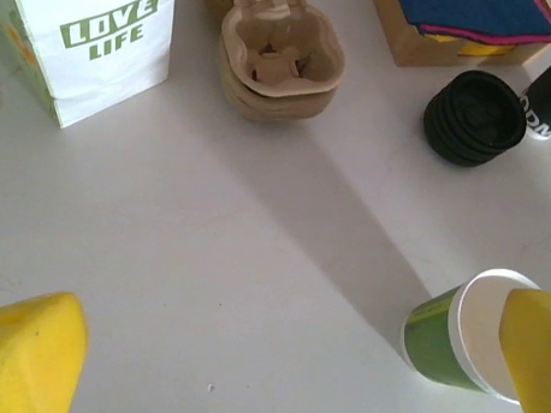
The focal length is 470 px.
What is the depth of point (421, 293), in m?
0.438
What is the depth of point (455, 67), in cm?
57.9
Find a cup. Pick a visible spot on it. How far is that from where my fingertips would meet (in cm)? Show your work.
Where the fingertips would meet: pixel (292, 315), depth ≈ 9.4 cm
Cup: pixel (450, 335), depth ≈ 32.6 cm
Forward = object depth - fingertip depth = 32.6 - 9.4 = 23.2 cm
Right of the fingertips ≈ 11.4 cm
Down from the fingertips ≈ 10.1 cm
Distance = √(forward² + right² + down²) = √(23.2² + 11.4² + 10.1²) = 27.8 cm
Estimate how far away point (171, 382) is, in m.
0.353
